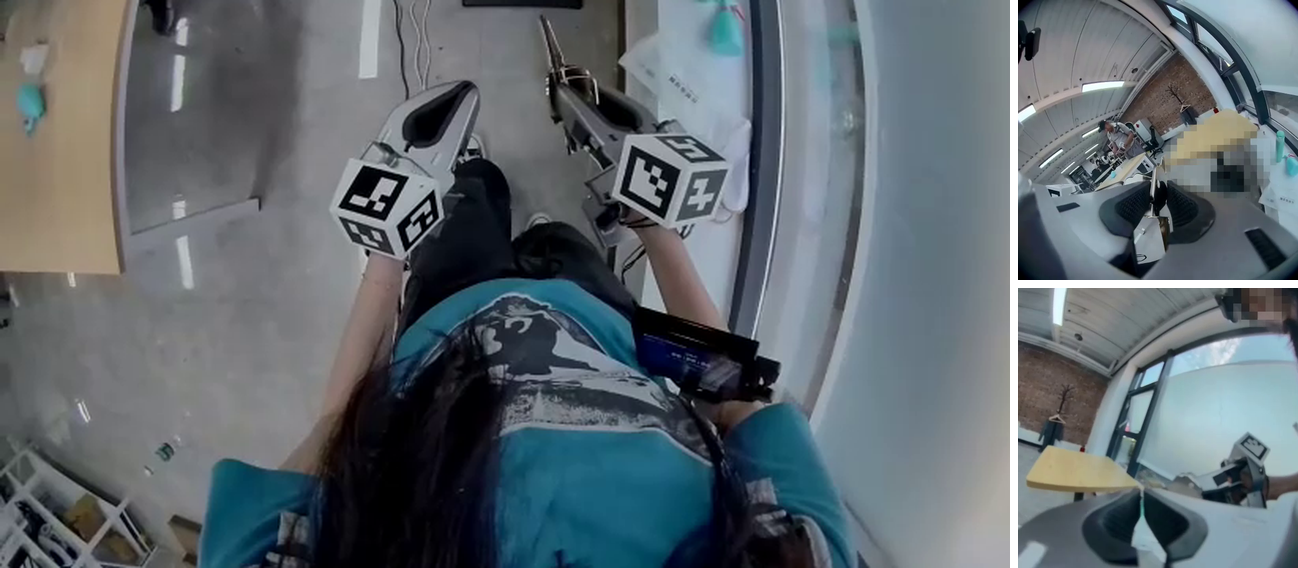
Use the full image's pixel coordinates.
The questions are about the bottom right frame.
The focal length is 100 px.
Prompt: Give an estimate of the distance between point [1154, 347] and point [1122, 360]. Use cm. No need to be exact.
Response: 100 cm

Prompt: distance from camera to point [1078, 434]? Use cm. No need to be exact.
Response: 230 cm

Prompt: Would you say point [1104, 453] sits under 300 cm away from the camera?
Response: yes

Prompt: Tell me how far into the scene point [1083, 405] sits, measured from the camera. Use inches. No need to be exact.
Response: 94 in

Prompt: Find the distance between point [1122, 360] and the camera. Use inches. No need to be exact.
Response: 85 in

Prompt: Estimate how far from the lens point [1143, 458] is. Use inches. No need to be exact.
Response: 50 in

